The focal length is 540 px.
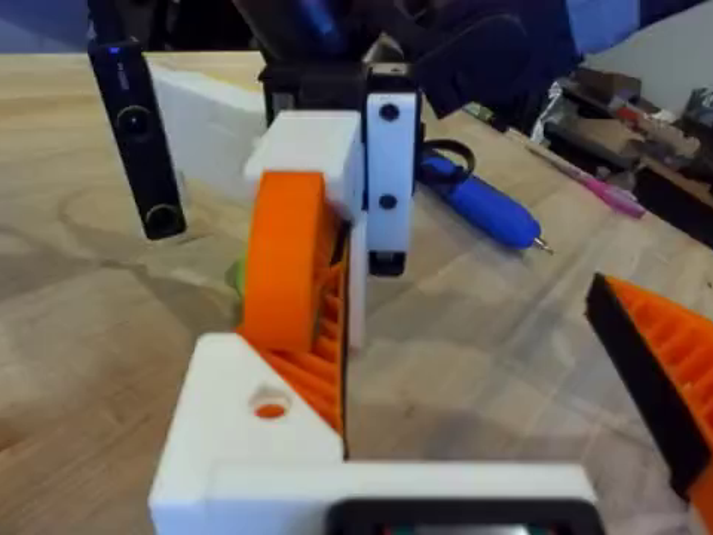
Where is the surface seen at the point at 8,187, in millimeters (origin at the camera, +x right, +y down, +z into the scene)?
(-255, -58, 388)

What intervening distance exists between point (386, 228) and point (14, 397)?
210mm

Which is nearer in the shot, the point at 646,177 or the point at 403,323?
the point at 403,323

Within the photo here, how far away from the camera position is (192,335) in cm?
34.8

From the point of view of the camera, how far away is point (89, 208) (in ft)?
1.326

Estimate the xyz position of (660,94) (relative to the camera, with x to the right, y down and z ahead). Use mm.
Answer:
(1183, -675, 2156)

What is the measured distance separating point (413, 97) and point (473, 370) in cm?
27.0

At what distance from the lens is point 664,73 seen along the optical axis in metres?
2.133

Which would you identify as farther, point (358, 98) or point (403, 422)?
point (403, 422)

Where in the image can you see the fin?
(291, 290)

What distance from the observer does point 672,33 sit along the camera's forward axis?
6.877 ft

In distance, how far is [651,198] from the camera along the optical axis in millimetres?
1763

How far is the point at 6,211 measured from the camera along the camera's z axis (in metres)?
0.370

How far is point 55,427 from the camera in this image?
0.268 meters

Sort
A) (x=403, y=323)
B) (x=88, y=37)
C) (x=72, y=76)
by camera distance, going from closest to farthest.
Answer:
(x=403, y=323)
(x=72, y=76)
(x=88, y=37)

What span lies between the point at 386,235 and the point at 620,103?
6.963ft

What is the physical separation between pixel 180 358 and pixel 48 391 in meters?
0.074

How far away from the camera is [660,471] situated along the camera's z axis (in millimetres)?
415
